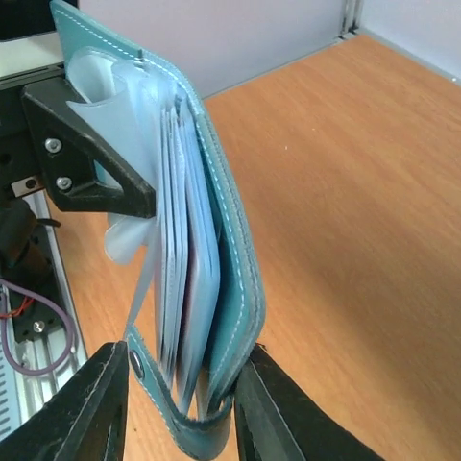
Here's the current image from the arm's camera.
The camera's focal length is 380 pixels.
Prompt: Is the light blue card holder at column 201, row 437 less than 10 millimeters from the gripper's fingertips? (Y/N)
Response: N

